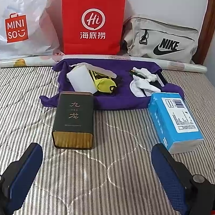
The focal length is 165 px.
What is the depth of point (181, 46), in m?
0.600
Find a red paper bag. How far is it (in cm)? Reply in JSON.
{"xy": [93, 21], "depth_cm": 54.9}
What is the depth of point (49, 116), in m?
0.405
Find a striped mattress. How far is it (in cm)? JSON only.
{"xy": [99, 172], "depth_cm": 30.6}
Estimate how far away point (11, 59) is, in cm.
54.4
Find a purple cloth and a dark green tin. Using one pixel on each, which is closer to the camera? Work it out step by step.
Purple cloth: at (118, 100), depth ≈ 41.5 cm
Dark green tin: at (73, 120), depth ≈ 31.8 cm
Comparison: 31.8 < 41.5
Closer: dark green tin
